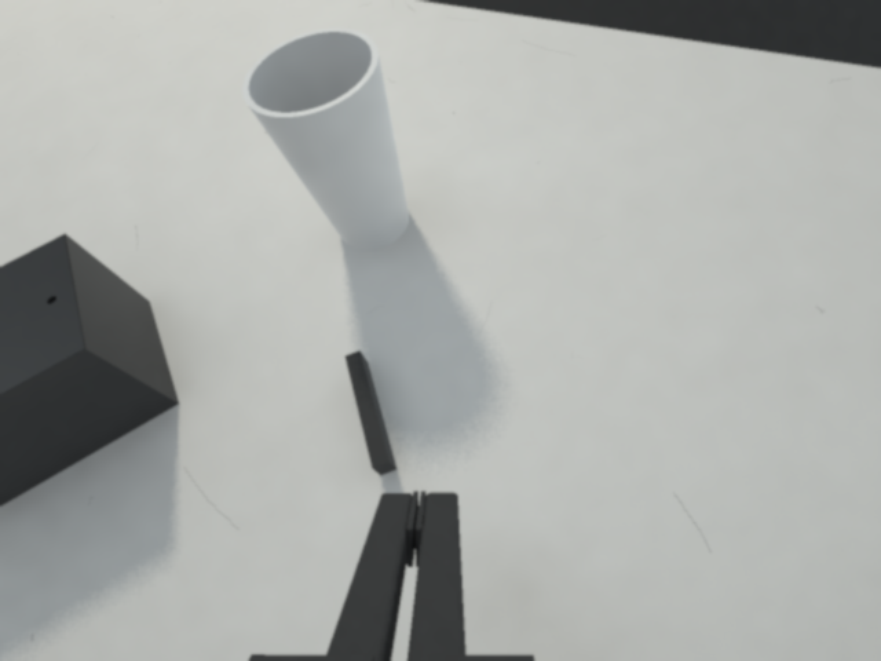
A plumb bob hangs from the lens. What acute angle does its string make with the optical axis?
about 31°
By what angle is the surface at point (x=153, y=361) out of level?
about 90°
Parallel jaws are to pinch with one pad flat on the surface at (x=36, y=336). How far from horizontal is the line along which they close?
about 90°
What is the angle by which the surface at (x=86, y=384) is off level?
about 90°
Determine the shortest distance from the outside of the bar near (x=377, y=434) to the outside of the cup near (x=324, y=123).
about 3.0 inches
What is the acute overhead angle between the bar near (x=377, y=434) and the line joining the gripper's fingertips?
about 72°
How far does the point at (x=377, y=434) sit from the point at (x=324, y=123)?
about 5.5 inches
